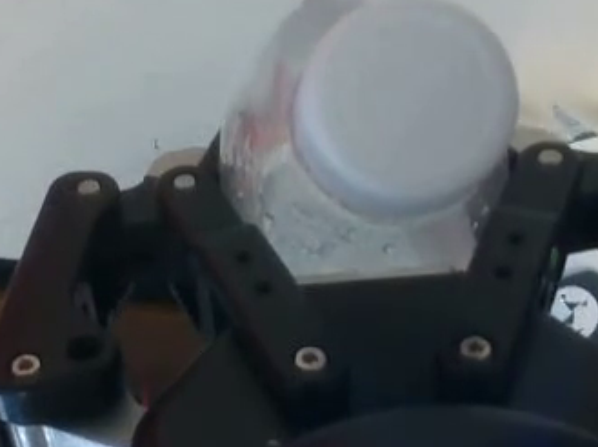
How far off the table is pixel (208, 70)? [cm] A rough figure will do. 0 cm
